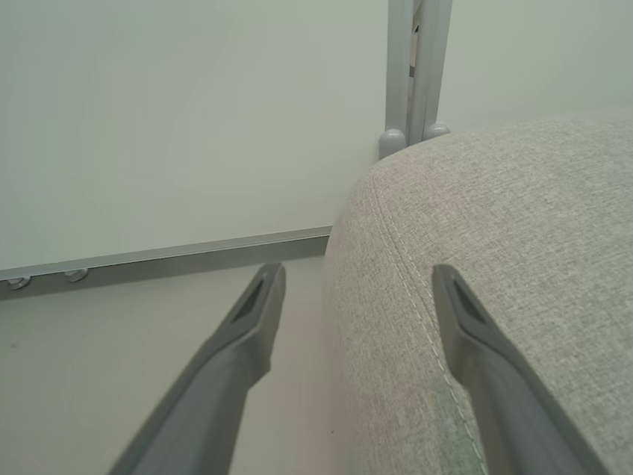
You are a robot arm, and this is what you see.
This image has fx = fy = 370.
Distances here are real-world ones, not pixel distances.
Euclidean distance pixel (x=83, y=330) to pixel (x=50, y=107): 329 mm
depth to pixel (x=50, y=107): 510 mm
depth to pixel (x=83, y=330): 591 mm
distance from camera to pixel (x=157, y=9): 458 mm
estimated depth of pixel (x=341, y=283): 231 mm
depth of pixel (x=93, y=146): 544 mm
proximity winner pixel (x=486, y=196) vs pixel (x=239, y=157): Pixel (x=486, y=196)
